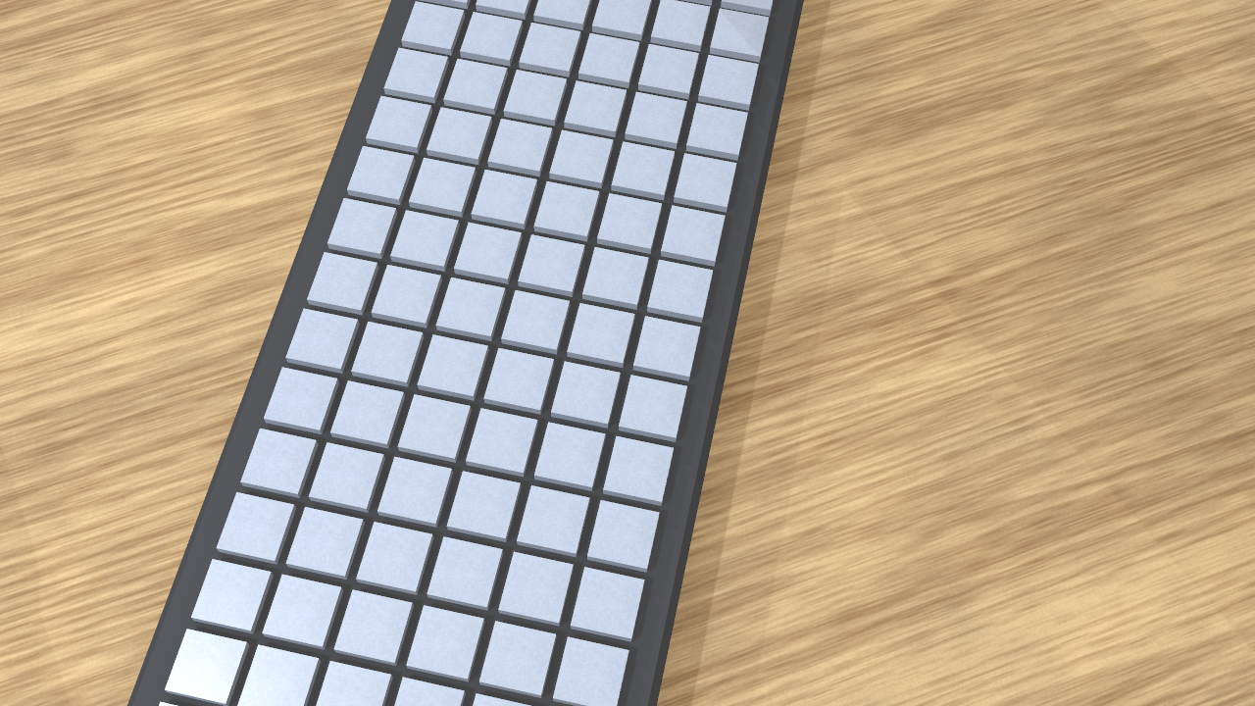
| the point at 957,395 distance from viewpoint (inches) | 16.5 |
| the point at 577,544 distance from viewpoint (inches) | 14.9 |
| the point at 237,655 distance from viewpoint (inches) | 14.3 |
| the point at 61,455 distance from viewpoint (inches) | 16.0 |
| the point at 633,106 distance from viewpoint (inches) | 17.4 |
